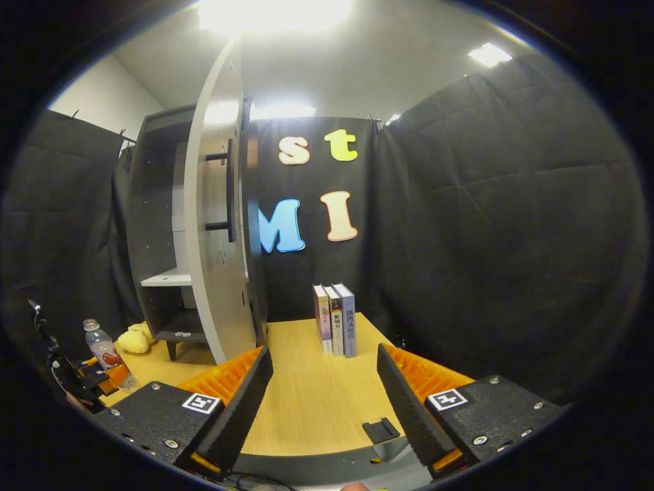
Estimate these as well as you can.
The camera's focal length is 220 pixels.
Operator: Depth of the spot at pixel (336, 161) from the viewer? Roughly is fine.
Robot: 115 centimeters
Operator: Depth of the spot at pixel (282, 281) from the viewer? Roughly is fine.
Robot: 104 centimeters
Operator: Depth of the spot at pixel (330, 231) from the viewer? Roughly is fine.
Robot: 110 centimeters
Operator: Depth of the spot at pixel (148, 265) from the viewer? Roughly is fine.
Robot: 49 centimeters
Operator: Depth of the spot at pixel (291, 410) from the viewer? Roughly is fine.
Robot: 37 centimeters
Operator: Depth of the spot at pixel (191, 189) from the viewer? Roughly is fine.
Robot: 18 centimeters
